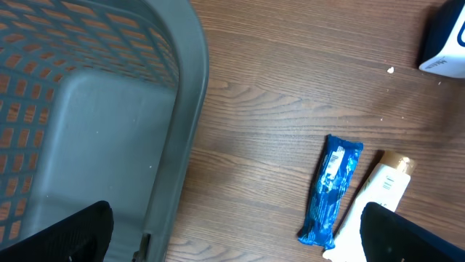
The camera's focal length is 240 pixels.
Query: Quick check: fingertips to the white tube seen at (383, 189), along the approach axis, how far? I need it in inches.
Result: about 8.9 inches
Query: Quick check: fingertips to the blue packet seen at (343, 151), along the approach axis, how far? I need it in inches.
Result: about 10.3 inches
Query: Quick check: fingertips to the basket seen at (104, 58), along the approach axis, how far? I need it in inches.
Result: about 10.5 inches
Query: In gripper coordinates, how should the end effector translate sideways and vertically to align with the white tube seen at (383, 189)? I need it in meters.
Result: 0.239 meters to the right, then 0.175 meters down
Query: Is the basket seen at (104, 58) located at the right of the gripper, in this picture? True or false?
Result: false
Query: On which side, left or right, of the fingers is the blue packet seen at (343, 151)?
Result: right
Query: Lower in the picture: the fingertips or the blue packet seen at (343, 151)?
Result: the fingertips
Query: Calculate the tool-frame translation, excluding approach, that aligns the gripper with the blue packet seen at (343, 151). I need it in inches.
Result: 7.1 inches to the right, then 5.0 inches down
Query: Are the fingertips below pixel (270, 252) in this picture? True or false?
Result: false
